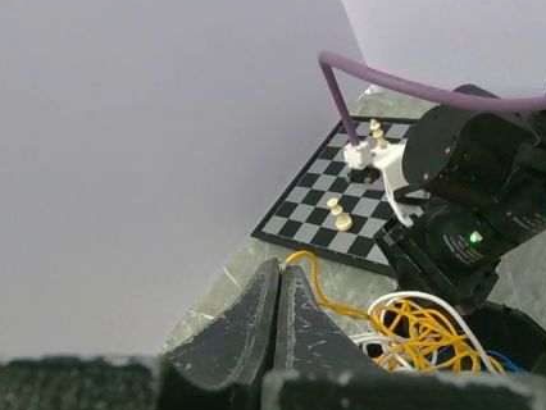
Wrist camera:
Question: From the camera, how far is the spot at pixel (160, 27), in meters? Number only.
Answer: 0.712

Question: At what distance from the camera does the spot at pixel (8, 150) appear, in meters? Number only.
Answer: 0.611

Question: Please report the distance between the lens and the spot at pixel (185, 300). I need it in meters. Number only.
Answer: 0.820

